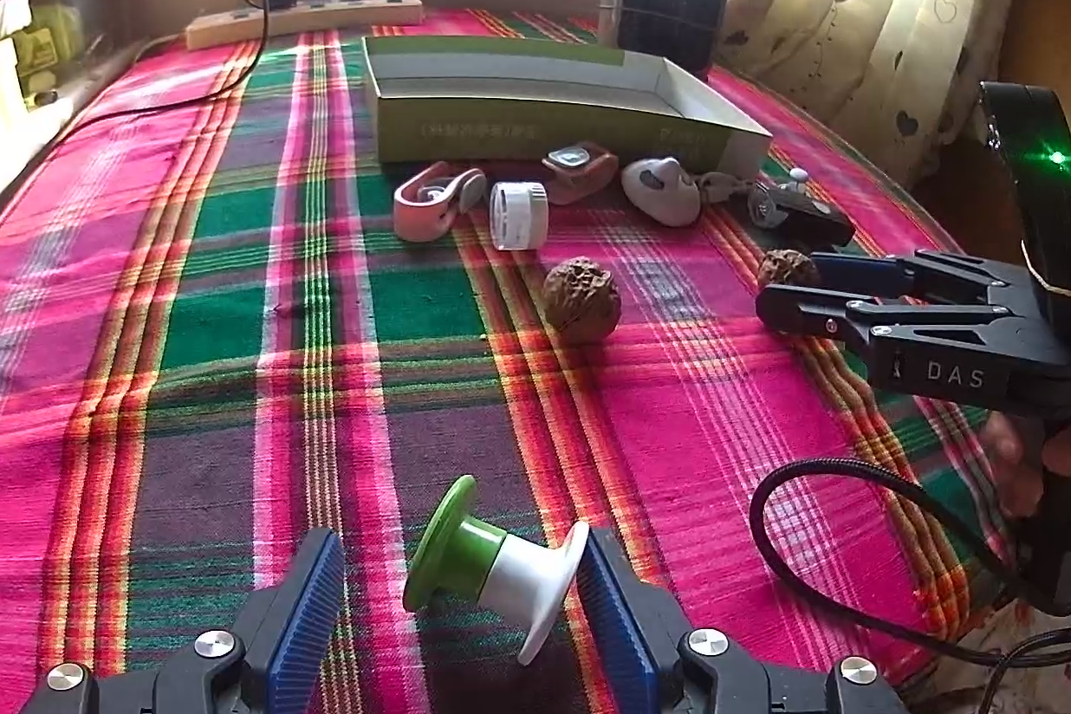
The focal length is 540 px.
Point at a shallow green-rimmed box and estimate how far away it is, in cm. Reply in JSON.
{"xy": [446, 97], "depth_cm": 22.4}
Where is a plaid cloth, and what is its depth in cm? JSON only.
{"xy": [191, 355], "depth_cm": 16.6}
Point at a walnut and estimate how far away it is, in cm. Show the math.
Pixel: (580, 296)
Endpoints: (567, 260), (594, 342)
Size in pixels = sqrt((594 - 567)^2 + (342 - 260)^2) = 86 px
Actual size: about 2.8 cm
Distance = focal length * actual size / size in pixels = 540 * 2.8 / 86 = 17.6 cm
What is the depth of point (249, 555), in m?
0.127
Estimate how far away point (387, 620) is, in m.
0.120
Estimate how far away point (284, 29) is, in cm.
44.1
